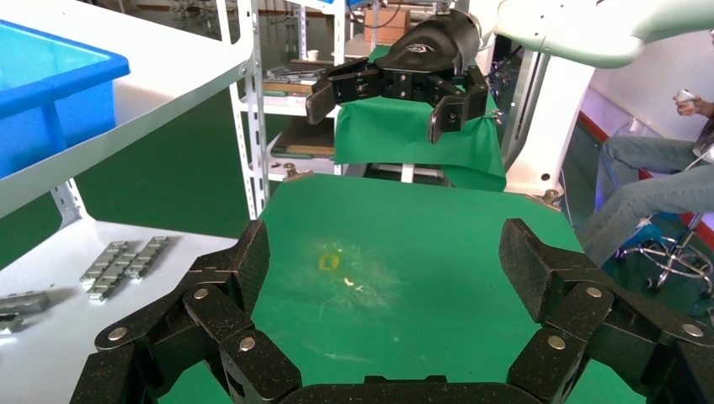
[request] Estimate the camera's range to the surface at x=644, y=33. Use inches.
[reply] 19.0in
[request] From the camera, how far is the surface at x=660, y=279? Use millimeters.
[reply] 1897mm
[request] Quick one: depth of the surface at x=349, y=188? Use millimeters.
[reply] 788mm
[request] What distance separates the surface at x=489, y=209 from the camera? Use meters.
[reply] 0.756m
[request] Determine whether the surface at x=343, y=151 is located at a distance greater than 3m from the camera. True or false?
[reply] false
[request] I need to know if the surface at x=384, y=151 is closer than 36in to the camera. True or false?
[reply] false
